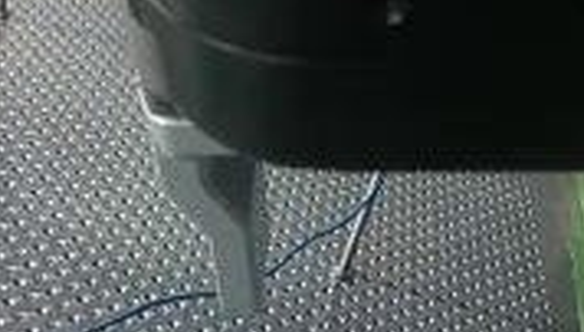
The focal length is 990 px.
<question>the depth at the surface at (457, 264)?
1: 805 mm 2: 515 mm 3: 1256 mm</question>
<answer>1</answer>
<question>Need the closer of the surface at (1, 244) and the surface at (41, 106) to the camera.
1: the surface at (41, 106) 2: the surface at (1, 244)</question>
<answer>2</answer>
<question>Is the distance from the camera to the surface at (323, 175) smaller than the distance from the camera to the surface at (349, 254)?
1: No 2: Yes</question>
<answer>1</answer>
